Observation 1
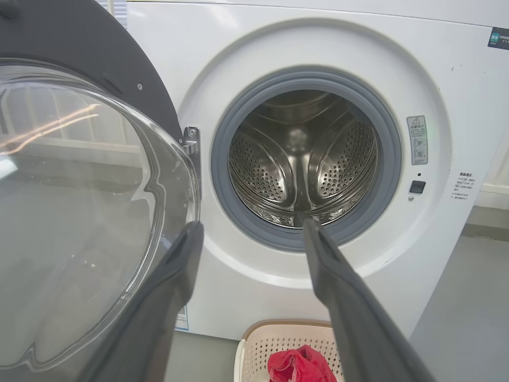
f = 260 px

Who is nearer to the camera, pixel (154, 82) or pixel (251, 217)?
pixel (154, 82)
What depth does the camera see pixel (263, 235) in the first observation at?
52.4 centimeters
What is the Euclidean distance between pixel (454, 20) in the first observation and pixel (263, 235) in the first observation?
45.0 centimeters
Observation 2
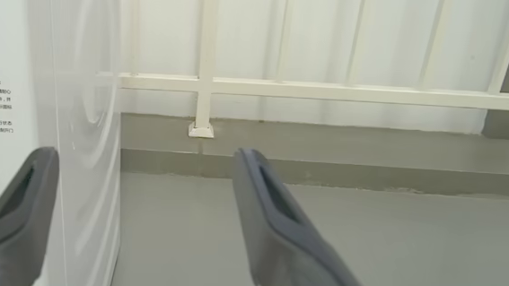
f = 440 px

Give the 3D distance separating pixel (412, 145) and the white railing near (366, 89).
22.1 centimeters
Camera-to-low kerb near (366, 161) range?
124.1 centimeters
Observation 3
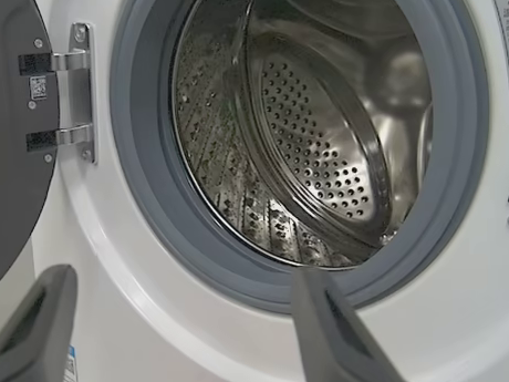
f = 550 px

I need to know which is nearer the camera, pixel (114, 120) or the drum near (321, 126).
pixel (114, 120)
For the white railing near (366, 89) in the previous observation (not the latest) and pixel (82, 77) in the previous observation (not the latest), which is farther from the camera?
the white railing near (366, 89) in the previous observation (not the latest)
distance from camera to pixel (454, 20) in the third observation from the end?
33.4 centimeters
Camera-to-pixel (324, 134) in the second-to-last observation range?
136.2 centimeters
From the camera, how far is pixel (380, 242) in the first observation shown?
49.5 centimeters
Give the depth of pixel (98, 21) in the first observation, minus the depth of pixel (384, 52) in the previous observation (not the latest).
-105.7 centimeters
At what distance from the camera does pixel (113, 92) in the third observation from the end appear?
26.4 centimeters
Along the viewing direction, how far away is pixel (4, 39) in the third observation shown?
44.7 centimeters
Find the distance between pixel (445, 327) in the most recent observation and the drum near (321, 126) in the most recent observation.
41.6 centimeters
